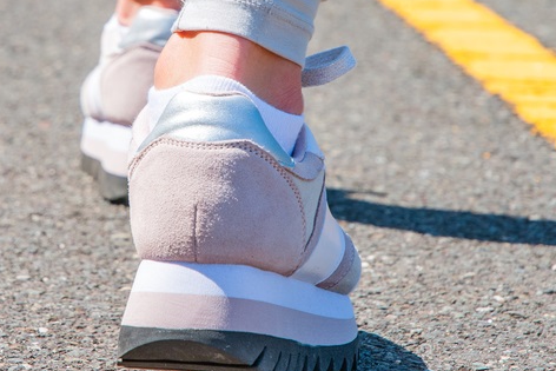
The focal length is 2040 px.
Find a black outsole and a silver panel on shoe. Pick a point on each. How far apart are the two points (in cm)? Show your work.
Black outsole: pixel (233, 355), depth ≈ 70.8 cm
Silver panel on shoe: pixel (216, 123), depth ≈ 71.3 cm
Offset across the image ≈ 8.0 cm
Depth offset = 71.3 - 70.8 = 0.5 cm
Straight-line distance = √(offset across the image² + depth offset²) = √(8.0² + 0.5²) = 8.0 cm
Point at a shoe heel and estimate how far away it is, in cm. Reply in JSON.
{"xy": [237, 324], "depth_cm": 71.2}
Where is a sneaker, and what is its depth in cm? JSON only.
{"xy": [237, 243], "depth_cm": 71.8}
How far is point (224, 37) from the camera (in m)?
0.720
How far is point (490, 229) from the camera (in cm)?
93.2
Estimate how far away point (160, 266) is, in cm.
72.0
